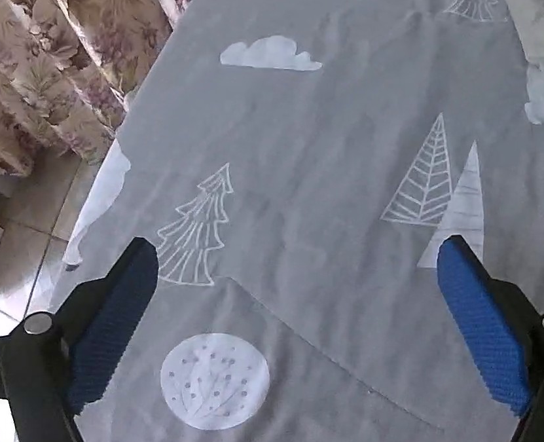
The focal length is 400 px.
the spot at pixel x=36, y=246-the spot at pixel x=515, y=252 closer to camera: spot at pixel x=515, y=252
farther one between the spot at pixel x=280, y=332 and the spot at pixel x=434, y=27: spot at pixel x=434, y=27
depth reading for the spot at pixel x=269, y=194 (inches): 9.4
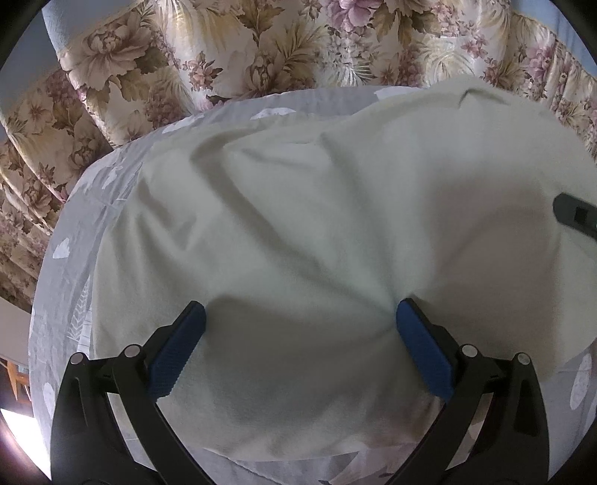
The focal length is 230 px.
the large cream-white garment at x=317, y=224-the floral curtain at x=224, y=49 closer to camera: large cream-white garment
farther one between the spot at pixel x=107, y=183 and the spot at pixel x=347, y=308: spot at pixel x=107, y=183
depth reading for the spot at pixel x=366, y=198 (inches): 4.6
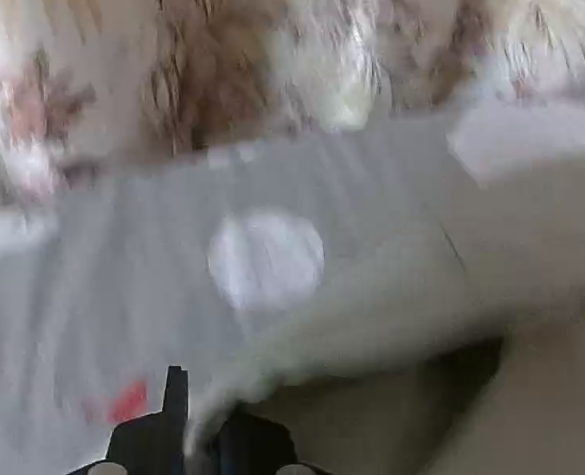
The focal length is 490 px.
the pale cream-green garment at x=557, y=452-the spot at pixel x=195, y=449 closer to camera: spot at pixel x=195, y=449
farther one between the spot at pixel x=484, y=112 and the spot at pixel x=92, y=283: spot at pixel x=484, y=112
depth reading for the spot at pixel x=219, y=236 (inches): 10.1
